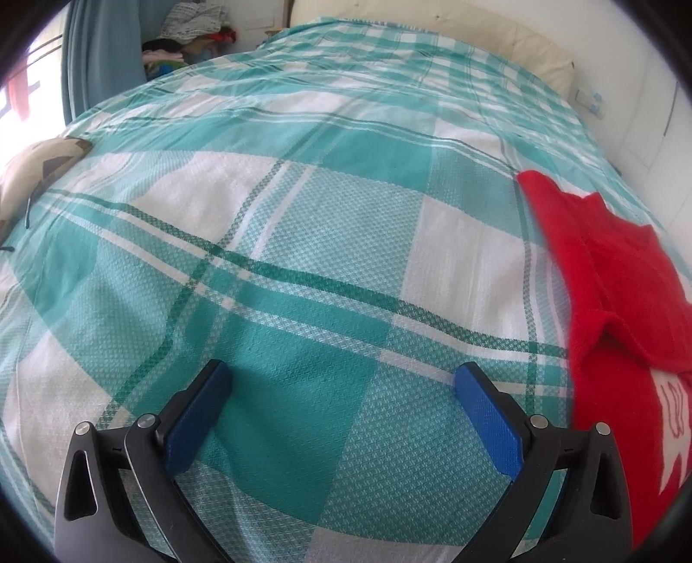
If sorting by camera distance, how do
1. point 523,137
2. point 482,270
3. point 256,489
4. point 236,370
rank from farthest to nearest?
1. point 523,137
2. point 482,270
3. point 236,370
4. point 256,489

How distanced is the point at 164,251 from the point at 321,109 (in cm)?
20.0

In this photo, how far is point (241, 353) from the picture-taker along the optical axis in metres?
0.098

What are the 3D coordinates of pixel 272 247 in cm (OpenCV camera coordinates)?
(-3.3, -1.8, 12.0)

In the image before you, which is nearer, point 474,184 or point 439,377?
point 439,377

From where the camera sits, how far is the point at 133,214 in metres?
0.124

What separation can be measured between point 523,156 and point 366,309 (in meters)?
0.280

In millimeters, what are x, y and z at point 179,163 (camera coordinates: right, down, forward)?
(-122, -91, 157)

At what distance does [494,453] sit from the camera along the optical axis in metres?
0.061

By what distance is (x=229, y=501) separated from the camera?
6.3 cm

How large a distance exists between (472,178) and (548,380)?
0.144 m

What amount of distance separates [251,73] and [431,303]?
59.0cm

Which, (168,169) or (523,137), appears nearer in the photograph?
(168,169)

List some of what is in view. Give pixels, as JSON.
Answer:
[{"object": "red sweater", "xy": [614, 303]}]

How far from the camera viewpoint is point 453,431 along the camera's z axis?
0.279 ft

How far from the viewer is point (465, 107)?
346 mm

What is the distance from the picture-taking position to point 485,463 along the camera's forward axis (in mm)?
75

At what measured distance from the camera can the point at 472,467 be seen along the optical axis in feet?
0.247
